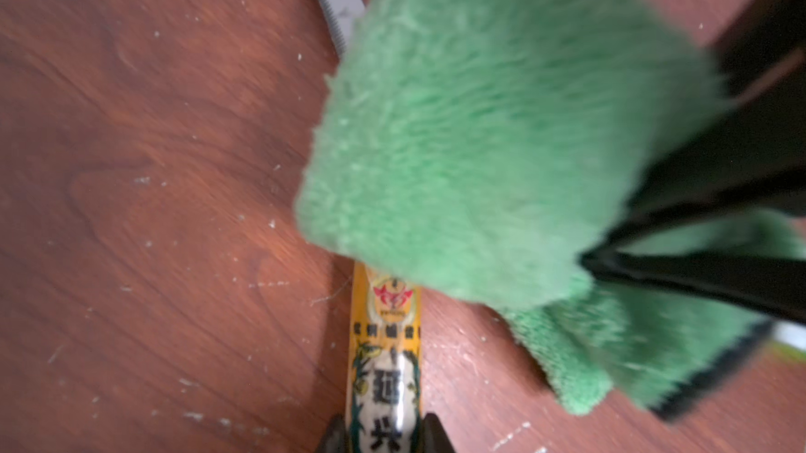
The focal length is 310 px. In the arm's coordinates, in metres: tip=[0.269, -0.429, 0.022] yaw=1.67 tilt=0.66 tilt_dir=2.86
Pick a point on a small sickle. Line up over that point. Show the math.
Small sickle: pixel (383, 370)
Going straight down, the gripper lands at: (386, 424)
Gap right in the image ≈ -0.006 m
Gap up in the image ≈ 0.020 m
Image right, in the arm's axes = (cos(yaw), sin(yaw)) = (cos(1.67), sin(1.67)) = (-0.099, 0.995)
Image up, in the arm's axes = (-sin(yaw), cos(yaw)) = (-0.995, -0.099)
Move = gap right × image right + gap up × image up = -0.006 × (-0.099, 0.995) + 0.020 × (-0.995, -0.099) = (-0.019, -0.008) m
Goal = tip + move = (0.269, -0.429) + (-0.019, -0.008) = (0.250, -0.437) m
Distance to move = √((-0.019)² + (-0.008)²) = 0.021 m
Lined up to begin with (within 0.02 m)? 0.021 ≥ 0.02, so no
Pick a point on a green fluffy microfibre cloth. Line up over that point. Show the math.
Green fluffy microfibre cloth: pixel (466, 147)
Going straight down, the gripper lands at: (386, 424)
Gap right in the image ≈ 0.003 m
Gap up in the image ≈ 0.065 m
Image right, in the arm's axes = (cos(yaw), sin(yaw)) = (cos(1.67), sin(1.67)) = (-0.099, 0.995)
Image up, in the arm's axes = (-sin(yaw), cos(yaw)) = (-0.995, -0.099)
Move = gap right × image right + gap up × image up = 0.003 × (-0.099, 0.995) + 0.065 × (-0.995, -0.099) = (-0.065, -0.003) m
Goal = tip + move = (0.269, -0.429) + (-0.065, -0.003) = (0.204, -0.432) m
Distance to move = √((-0.065)² + (-0.003)²) = 0.065 m
Lined up to begin with (within 0.02 m)? 0.065 ≥ 0.02, so no
